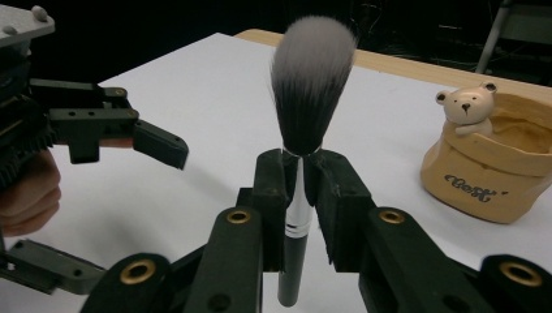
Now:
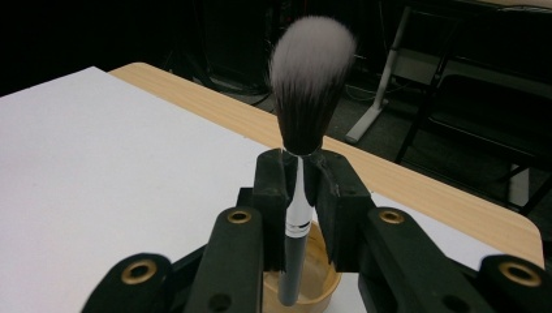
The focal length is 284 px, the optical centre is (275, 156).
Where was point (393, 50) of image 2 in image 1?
[504, 7]
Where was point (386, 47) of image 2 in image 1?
[490, 9]
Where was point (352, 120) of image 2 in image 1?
hidden
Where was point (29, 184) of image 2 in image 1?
[198, 113]
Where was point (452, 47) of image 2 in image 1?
out of view
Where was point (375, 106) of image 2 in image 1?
hidden
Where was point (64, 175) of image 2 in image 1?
[223, 106]
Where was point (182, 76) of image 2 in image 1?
hidden
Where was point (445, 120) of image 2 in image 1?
out of view
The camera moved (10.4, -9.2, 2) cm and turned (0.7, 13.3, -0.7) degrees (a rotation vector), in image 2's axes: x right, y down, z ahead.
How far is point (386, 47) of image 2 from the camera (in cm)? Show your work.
In image 1: (490, 9)
Lens distortion: small
Without the rotation = (490, 9) rotated by (-0.7, -13.3, 0.7) degrees = (401, 34)
Disparity in x = 401 - 386 = 15 px
Pixels from centre = 401 - 275 = 126 px
Depth = (focal length * move right - pixels from centre * move ahead) / disparity = (284 * 10.4 - 126 * 2) / 15 = (2953.6 - 252) / 15 = 2701.6 / 15 = 180.1 cm
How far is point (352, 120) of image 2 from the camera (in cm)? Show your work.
In image 1: hidden, so can't triangulate
Estimated depth ~ 168.9 cm
